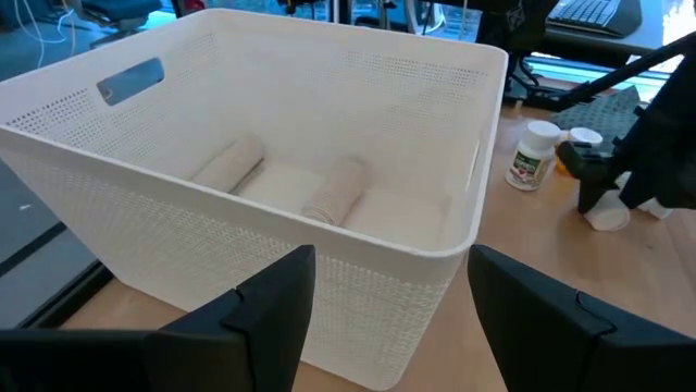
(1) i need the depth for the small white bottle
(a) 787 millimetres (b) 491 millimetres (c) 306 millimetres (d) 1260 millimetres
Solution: (b)
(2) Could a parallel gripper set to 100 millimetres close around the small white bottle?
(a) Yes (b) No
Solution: (a)
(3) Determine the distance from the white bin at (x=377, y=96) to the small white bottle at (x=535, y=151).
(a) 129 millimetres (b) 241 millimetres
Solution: (b)
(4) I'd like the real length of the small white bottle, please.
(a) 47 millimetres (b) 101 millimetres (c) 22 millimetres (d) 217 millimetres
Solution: (b)
